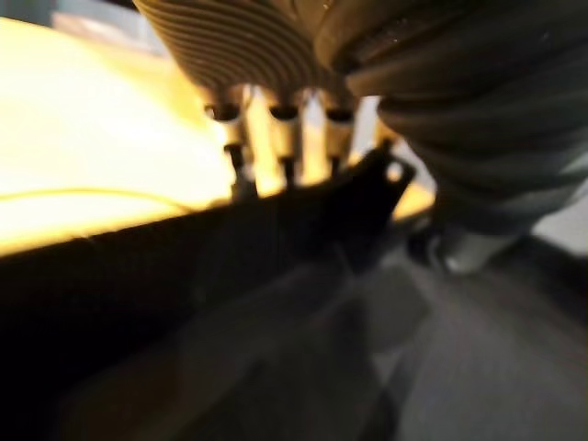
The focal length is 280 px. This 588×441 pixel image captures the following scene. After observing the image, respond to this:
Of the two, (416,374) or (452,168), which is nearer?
(452,168)

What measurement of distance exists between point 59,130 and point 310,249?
0.110m

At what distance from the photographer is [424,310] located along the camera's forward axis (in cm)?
11.8

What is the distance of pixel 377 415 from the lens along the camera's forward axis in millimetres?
85

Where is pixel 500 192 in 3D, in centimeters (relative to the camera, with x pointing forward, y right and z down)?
(7.2, 5.1, -0.9)

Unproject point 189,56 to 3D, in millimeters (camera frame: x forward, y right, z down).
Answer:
(69, -28, -43)

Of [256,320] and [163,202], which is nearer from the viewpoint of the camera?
[256,320]

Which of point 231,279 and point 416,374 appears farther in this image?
point 416,374

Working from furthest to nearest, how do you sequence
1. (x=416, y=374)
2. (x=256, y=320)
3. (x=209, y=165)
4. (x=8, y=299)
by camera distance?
(x=209, y=165) → (x=416, y=374) → (x=256, y=320) → (x=8, y=299)

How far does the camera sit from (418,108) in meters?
0.064

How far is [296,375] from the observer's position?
63 millimetres

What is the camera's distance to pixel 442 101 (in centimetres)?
6.1

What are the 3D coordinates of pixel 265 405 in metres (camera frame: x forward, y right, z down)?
(0.057, -0.008, 0.036)

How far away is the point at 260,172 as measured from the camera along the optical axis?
15.7 cm

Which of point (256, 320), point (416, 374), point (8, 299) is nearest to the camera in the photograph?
point (8, 299)

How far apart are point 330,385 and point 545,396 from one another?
0.288 ft

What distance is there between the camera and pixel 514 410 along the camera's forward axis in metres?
0.099

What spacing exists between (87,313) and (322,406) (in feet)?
0.179

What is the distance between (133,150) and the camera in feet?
0.384

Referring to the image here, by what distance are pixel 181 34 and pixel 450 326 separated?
0.136 metres

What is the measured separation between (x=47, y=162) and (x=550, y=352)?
214 millimetres

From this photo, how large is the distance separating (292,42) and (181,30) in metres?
0.026

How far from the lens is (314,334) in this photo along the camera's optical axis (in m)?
0.075
